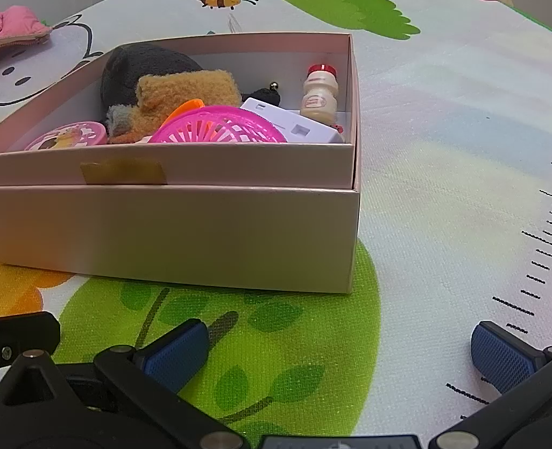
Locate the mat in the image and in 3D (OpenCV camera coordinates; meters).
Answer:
[441, 167], at (0.102, -0.036, 0.233)

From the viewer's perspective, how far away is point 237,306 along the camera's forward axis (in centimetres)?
16.4

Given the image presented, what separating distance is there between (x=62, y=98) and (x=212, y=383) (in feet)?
0.692

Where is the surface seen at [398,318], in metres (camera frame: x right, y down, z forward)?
(0.048, 0.037, 0.151)

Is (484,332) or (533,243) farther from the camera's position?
(533,243)

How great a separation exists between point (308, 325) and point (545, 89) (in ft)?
1.321

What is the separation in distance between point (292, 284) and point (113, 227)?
7.8cm

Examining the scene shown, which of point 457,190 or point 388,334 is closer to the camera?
point 388,334

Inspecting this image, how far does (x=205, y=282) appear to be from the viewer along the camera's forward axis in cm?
16.8

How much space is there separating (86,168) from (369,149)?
177mm

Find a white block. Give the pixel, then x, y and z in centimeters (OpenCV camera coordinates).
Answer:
(295, 124), at (0.9, -5.2, 20.5)

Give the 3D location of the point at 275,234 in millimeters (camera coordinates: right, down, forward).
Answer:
(0, 4, 146)

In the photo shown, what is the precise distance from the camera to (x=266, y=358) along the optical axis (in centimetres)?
14.3

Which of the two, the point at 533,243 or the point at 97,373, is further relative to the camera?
the point at 533,243

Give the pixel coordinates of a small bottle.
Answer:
(318,95)

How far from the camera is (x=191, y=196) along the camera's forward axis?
0.141m

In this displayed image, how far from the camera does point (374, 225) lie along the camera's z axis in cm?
19.5

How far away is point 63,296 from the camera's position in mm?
170

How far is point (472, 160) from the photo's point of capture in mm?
238

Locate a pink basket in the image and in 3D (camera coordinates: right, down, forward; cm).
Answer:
(221, 130), at (-2.6, -4.3, 18.2)

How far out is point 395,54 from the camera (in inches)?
16.79
